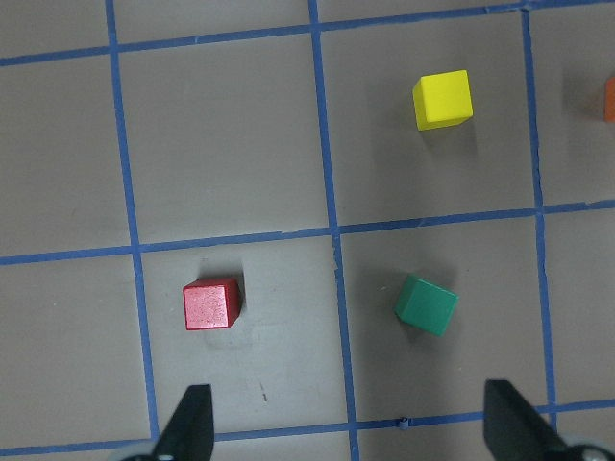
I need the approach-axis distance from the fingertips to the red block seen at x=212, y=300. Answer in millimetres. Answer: About 317 mm.
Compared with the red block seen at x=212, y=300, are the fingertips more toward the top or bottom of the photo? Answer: Bottom.
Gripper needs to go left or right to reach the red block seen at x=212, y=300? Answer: Left.
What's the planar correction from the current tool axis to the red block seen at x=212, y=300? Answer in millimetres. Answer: Left by 120 mm, then down by 52 mm.
